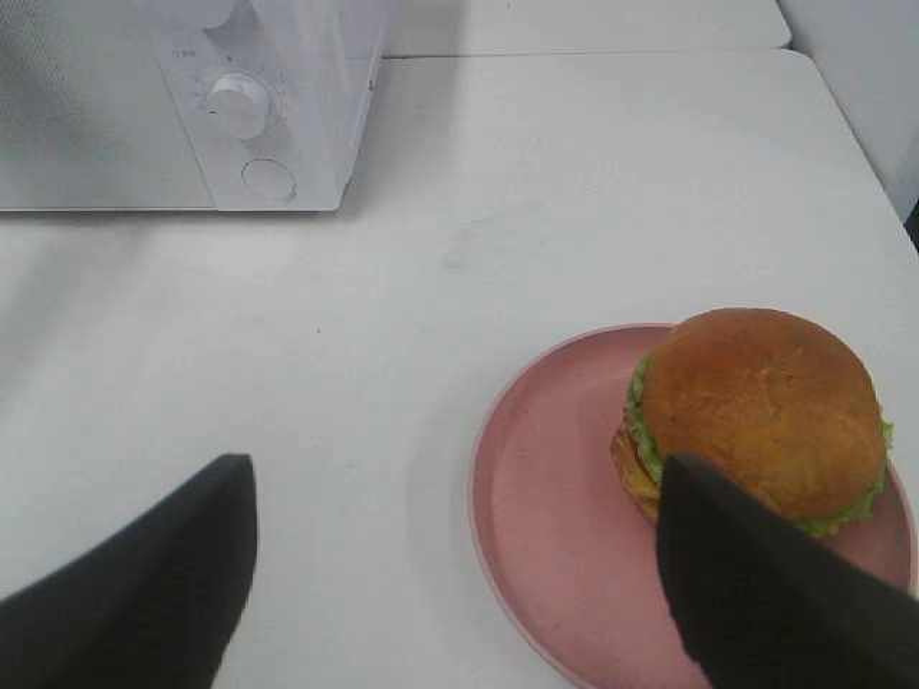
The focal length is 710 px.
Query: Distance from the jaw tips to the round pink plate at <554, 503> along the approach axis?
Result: Something like 21.4 cm.
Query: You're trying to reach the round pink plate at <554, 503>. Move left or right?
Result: That's right.
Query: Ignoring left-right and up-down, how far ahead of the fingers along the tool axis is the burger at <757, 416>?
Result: 15.4 cm in the pointing direction.
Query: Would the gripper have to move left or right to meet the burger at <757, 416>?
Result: Right.
